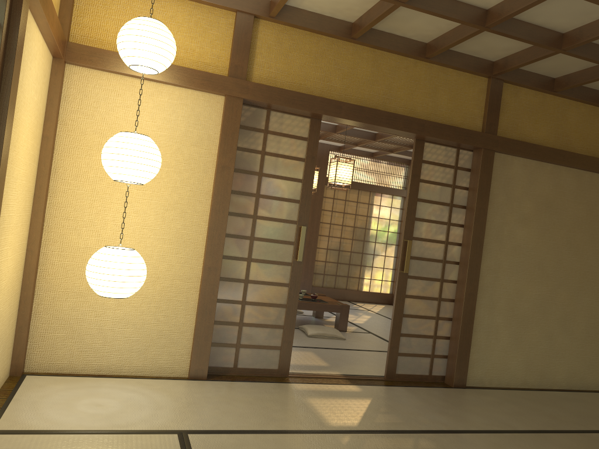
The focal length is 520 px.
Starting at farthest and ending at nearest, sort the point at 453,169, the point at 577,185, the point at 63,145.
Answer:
1. the point at 577,185
2. the point at 453,169
3. the point at 63,145

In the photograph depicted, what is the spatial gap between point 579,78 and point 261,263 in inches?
132

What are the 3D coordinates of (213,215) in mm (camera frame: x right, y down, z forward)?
(-668, -71, 4047)

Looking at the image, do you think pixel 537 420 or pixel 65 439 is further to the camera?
pixel 537 420

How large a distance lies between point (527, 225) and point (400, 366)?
1.85m

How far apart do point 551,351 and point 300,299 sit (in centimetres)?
302

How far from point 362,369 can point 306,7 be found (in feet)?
10.8

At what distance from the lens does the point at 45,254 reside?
372 centimetres

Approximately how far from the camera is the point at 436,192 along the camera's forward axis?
4880mm

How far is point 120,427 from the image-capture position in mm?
2943

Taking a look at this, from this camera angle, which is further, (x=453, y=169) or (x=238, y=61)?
(x=453, y=169)

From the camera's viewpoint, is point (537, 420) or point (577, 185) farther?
point (577, 185)

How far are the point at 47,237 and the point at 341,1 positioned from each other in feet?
9.21

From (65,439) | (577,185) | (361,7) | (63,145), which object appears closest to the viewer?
(65,439)

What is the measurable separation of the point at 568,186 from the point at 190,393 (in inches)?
162

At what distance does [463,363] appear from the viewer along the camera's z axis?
481 cm

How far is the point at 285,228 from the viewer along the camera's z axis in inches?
174

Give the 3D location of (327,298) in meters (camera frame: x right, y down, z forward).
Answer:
(0.41, 1.06, 7.43)

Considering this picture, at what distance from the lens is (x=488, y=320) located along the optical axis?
4.95 metres

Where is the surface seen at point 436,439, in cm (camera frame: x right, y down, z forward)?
(89, 141, 339)

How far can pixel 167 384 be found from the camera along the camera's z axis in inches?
150

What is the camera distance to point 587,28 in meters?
3.83

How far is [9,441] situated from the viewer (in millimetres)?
2612
